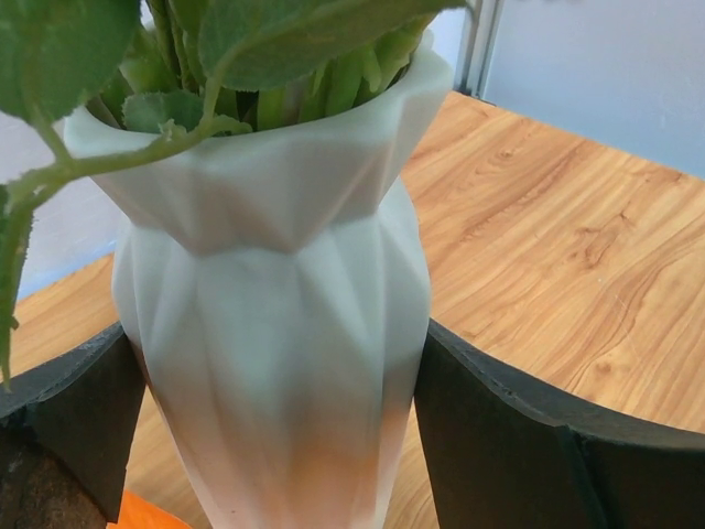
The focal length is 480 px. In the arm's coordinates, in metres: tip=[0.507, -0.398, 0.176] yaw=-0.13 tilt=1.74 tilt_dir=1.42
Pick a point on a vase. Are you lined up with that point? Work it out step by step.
Vase: pixel (272, 276)
Going straight down, the gripper lands at: (310, 518)
Error right in the picture ≈ 0.004 m
Error up in the picture ≈ -0.038 m (measured parallel to the ground, though from here the point appears above the landing spot)
Picture right, in the arm's axes = (cos(yaw), sin(yaw)) = (cos(-0.13), sin(-0.13)) = (0.992, -0.130)
Picture up, in the arm's axes = (-sin(yaw), cos(yaw)) = (0.130, 0.992)
Move = error right × picture right + error up × picture up = 0.004 × (0.992, -0.130) + (-0.038) × (0.130, 0.992) = (-0.001, -0.038) m
Target = tip + move = (0.507, -0.398) + (-0.001, -0.038) = (0.506, -0.436) m
Length of the move = √((-0.001)² + (-0.038)²) = 0.038 m
Lined up (within 0.02 m)? 0.038 ≥ 0.02, so no
